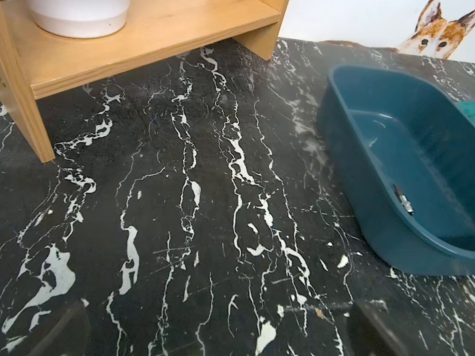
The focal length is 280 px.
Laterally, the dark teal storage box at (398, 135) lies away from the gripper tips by 0.247 m right.
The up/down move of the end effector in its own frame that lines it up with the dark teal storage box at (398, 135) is 0.058 m down.
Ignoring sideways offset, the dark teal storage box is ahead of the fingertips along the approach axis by 0.294 m.
